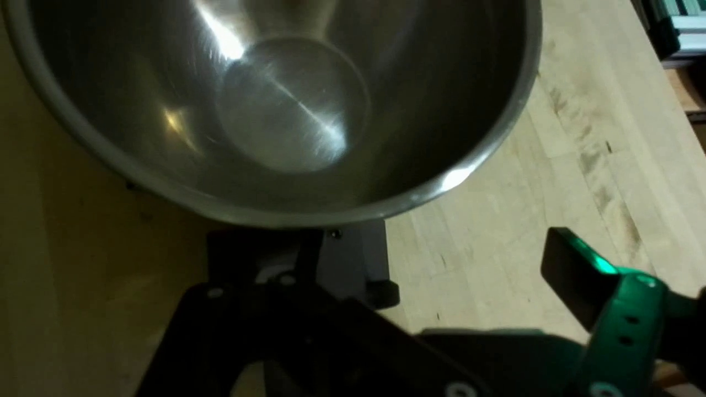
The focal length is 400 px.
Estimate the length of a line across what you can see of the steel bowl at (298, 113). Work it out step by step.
Actual size ≈ 16.0 cm
Edges: (55, 113), (518, 113)
Size in pixels = 518 − 55 = 463 px
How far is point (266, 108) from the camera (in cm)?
24.9
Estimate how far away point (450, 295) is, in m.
0.262
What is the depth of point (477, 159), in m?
0.149
